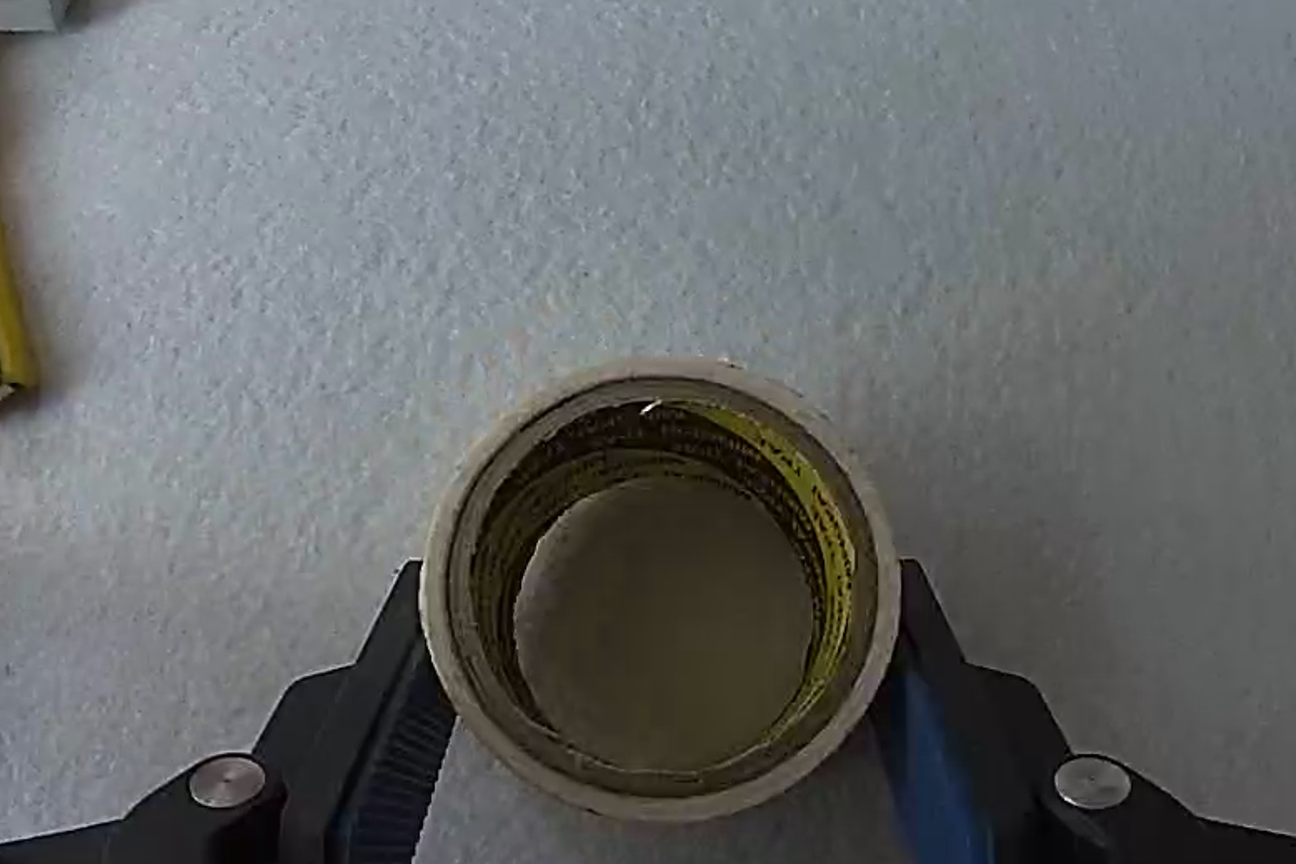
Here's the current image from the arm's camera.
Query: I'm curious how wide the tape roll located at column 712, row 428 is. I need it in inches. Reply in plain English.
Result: Side to side, the width of the tape roll located at column 712, row 428 is about 1.8 in.
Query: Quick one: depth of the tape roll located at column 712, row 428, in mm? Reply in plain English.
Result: Along the camera's viewing axis, the tape roll located at column 712, row 428 is 110 mm out.
